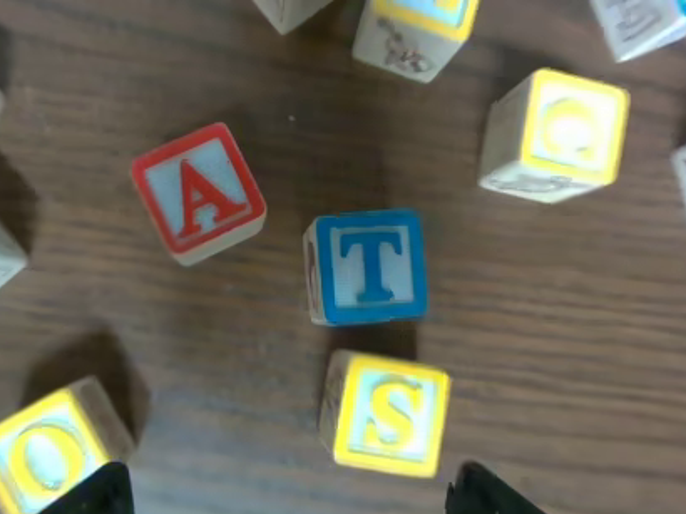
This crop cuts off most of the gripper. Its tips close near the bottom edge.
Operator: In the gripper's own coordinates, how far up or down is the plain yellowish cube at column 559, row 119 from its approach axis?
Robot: up by 50mm
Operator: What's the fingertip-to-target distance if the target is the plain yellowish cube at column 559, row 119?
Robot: 134mm
